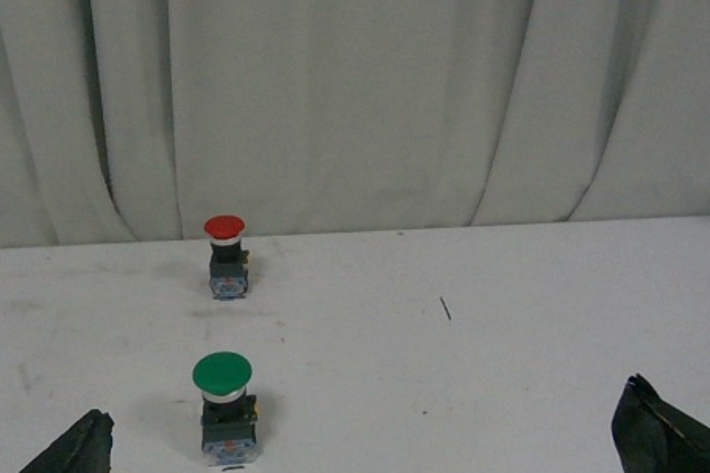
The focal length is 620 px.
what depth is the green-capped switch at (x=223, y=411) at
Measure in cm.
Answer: about 41 cm
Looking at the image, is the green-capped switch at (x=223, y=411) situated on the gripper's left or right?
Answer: left
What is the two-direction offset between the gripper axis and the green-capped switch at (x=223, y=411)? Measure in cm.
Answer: 5 cm left / 21 cm down
